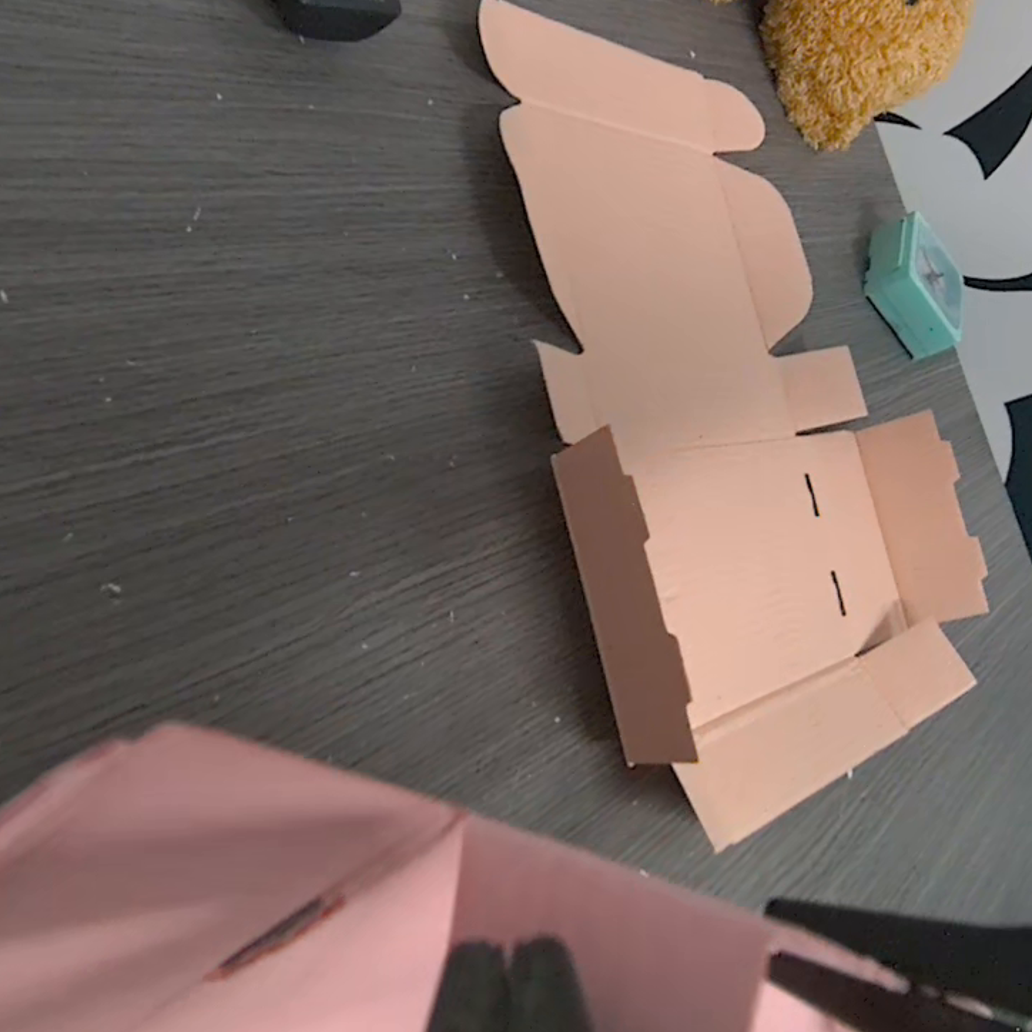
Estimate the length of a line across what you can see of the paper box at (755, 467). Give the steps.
True size ≈ 31.3 cm
Edges: (654, 60), (834, 779)
Apparent size = √((834 - 654)² + (779 - 60)²) = 741 px
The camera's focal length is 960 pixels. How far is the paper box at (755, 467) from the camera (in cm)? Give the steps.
Depth = focal length · true size / apparent size = 960 · 31.3 / 741 = 40.6 cm
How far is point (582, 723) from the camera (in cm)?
32.0
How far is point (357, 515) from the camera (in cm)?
28.2
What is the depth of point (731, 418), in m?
0.430
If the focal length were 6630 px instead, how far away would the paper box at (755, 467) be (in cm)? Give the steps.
Depth = focal length · true size / apparent size = 6630 · 31.3 / 741 = 280.1 cm
